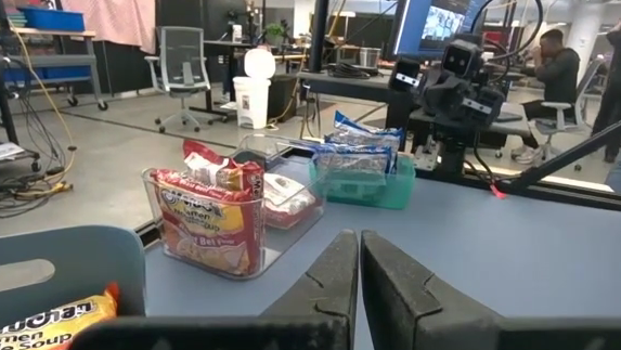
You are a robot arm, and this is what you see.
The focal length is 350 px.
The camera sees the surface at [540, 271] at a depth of 44 centimeters.
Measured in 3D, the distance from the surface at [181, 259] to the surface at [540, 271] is 46 centimeters.
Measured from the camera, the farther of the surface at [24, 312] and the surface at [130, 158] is the surface at [130, 158].
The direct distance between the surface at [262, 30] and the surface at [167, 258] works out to 467 centimeters.
